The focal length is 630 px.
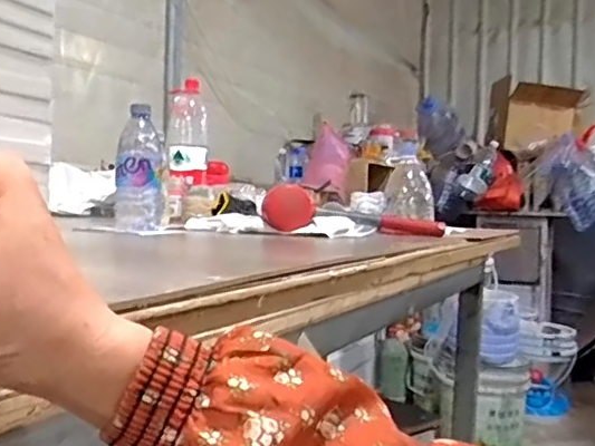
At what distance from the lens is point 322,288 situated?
548 mm

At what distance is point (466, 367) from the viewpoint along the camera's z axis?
1186 mm

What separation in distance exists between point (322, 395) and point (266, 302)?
0.733 feet

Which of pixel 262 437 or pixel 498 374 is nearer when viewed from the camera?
pixel 262 437

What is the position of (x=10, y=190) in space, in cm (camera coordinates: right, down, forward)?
(-10.0, -1.2, 21.8)

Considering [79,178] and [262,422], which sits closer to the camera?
[262,422]

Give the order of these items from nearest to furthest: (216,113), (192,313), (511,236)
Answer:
(192,313) < (511,236) < (216,113)

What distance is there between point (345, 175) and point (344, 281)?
6.308 feet

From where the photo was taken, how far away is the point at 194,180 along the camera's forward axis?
1.387 metres

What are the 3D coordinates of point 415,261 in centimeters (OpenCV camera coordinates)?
(14.6, 4.8, 78.8)

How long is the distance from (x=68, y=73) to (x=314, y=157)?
105.9 centimetres

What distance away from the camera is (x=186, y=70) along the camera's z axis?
2243 millimetres

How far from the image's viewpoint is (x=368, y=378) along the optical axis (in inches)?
103.17

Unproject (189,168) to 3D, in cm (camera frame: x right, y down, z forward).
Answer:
(-23.5, -11.7, 136.9)

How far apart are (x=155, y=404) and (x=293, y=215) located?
77.9cm

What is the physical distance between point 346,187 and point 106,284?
5.674ft

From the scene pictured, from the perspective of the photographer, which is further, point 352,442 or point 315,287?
point 315,287

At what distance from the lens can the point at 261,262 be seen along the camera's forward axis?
3.018ft

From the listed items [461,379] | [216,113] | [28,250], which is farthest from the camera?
[216,113]

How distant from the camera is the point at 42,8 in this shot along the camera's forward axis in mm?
350

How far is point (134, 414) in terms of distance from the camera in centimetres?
22.9

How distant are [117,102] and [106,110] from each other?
0.047 meters

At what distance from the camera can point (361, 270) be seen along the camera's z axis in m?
0.622
